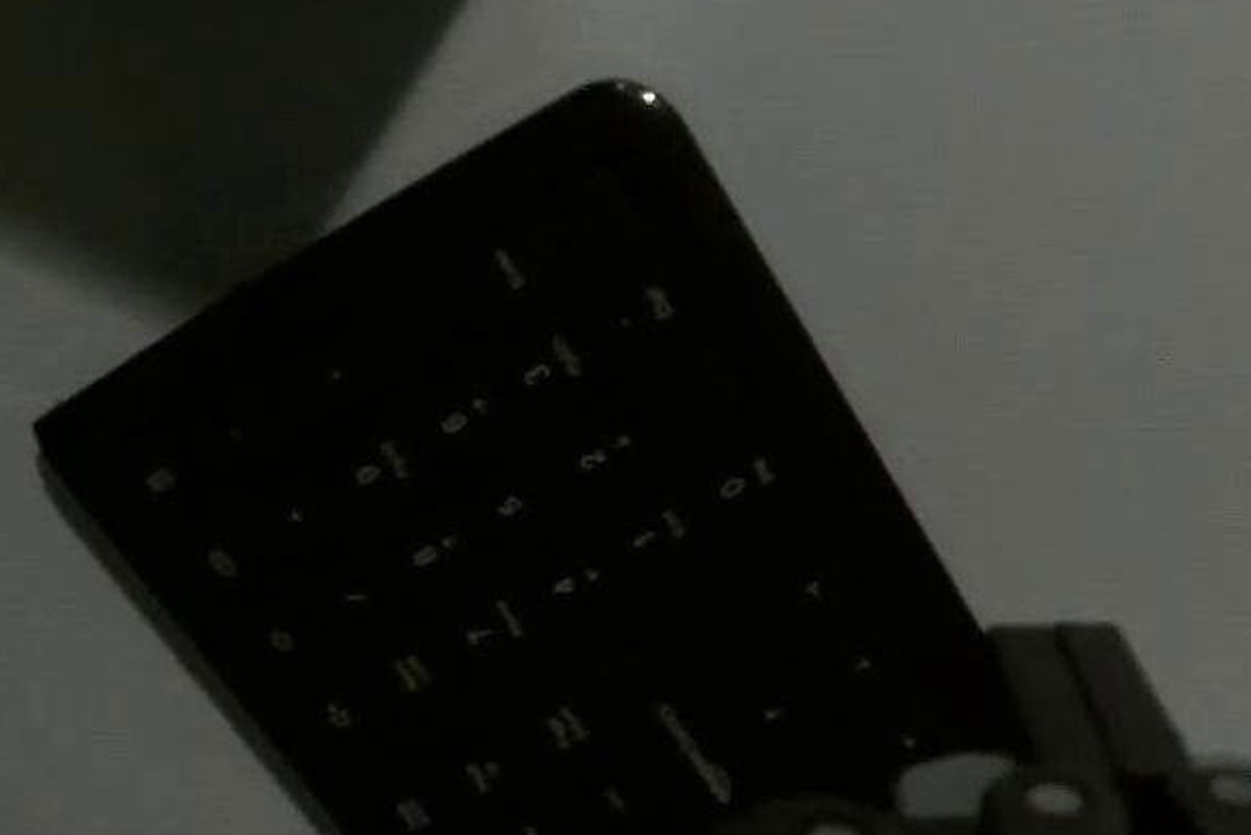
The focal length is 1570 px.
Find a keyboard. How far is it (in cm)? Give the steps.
Location: (531, 518)
Edges: (245, 737), (837, 390)
Apparent span = √((837 − 245)² + (737 − 390)²) = 686 px
Actual span ≈ 13.9 cm
Depth = focal length × actual span / apparent span = 1570 × 13.9 / 686 = 31.8 cm
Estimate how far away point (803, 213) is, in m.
0.299
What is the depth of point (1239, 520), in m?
0.321
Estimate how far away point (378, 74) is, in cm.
29.3
